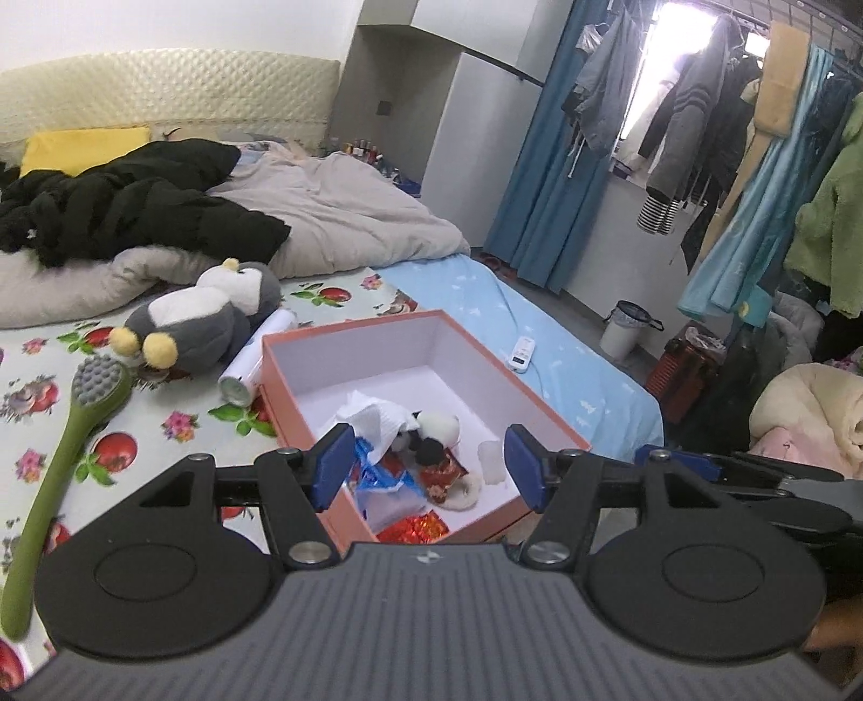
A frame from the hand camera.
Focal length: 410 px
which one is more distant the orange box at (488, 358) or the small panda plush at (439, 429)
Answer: orange box
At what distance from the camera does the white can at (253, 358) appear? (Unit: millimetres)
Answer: 557
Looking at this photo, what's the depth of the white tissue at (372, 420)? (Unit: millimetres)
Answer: 443
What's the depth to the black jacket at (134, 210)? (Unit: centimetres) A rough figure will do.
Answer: 61
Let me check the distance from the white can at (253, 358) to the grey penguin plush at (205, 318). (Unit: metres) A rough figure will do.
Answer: 0.09
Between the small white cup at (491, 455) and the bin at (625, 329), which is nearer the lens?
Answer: small white cup
